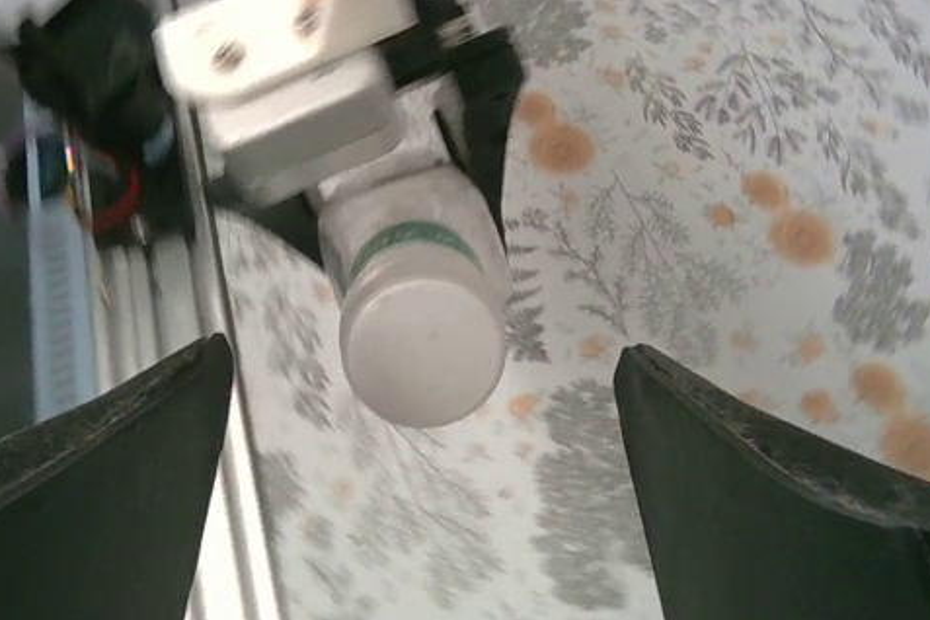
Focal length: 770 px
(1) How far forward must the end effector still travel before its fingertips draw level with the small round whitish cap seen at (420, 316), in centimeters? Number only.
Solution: 2.4
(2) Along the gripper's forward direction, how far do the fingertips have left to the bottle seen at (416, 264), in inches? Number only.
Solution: 1.5
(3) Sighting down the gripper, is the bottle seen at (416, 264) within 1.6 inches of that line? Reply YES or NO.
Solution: YES
